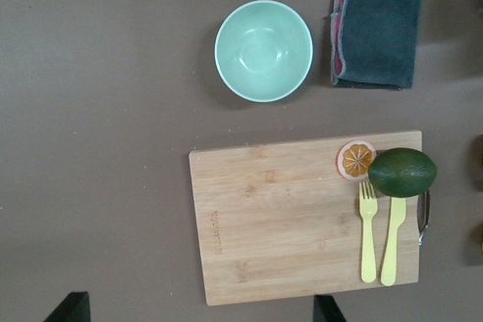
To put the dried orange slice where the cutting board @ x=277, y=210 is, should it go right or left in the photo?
left

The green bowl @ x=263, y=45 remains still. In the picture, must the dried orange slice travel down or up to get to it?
up

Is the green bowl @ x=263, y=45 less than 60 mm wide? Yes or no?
no

